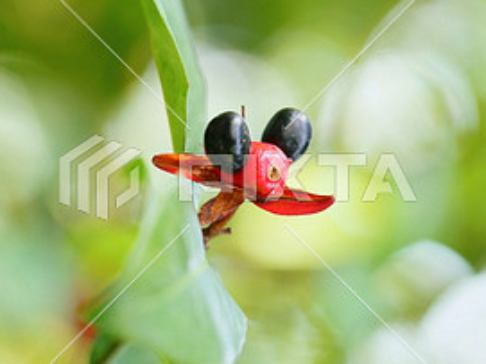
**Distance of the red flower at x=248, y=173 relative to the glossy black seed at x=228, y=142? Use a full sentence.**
As the crow flies, the glossy black seed at x=228, y=142 to the red flower at x=248, y=173 is 0.6 centimeters.

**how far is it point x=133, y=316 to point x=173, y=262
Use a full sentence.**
The 3D distance between point x=133, y=316 and point x=173, y=262 comes to 0.9 centimeters.

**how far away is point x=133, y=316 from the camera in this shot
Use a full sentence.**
Relative to the camera, point x=133, y=316 sits at a depth of 18.1 centimeters.

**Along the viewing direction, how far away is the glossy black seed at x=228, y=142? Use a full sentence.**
In this image, the depth of the glossy black seed at x=228, y=142 is roughly 20.0 centimeters.

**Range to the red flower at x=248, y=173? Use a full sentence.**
In this image, the depth of the red flower at x=248, y=173 is roughly 20.3 centimeters.

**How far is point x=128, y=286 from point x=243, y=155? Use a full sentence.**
The direct distance between point x=128, y=286 and point x=243, y=155 works out to 2.8 centimeters.

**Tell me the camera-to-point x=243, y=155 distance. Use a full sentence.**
The distance between the lens and point x=243, y=155 is 20.2 centimeters.

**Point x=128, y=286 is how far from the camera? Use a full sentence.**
The range from the camera to point x=128, y=286 is 18.5 centimeters.

